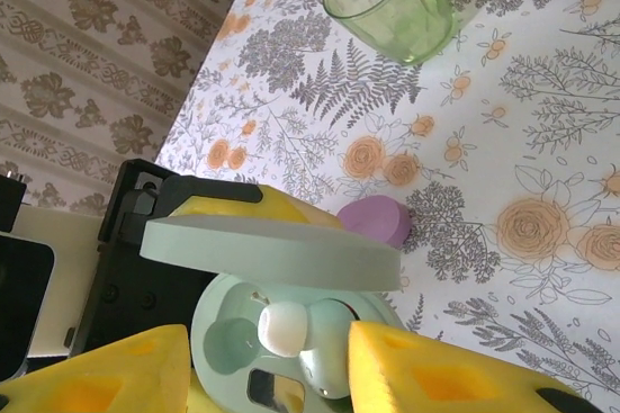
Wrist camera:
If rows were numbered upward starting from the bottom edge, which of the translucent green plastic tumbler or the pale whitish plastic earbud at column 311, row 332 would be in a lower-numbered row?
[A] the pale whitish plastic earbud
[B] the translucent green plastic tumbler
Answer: A
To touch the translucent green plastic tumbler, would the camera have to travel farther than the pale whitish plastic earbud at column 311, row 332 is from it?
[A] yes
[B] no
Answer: A
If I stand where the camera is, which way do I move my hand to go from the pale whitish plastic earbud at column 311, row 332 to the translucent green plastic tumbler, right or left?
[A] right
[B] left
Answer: A
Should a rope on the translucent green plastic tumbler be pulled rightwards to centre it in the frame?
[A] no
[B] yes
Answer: A
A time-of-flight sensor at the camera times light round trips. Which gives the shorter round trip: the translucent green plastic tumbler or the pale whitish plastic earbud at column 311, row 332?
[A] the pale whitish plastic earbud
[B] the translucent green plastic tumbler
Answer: A
